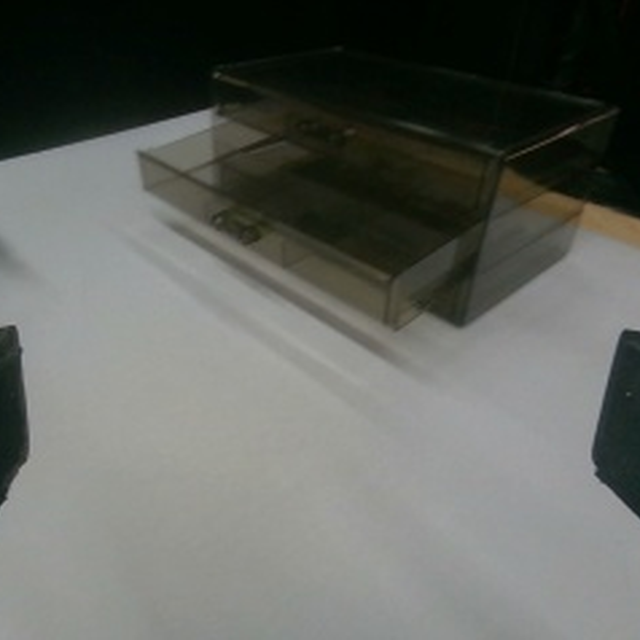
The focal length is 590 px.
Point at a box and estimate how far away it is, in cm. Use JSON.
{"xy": [383, 170], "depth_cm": 33.9}
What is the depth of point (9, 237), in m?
0.433
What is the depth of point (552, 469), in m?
0.257
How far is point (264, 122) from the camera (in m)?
0.403
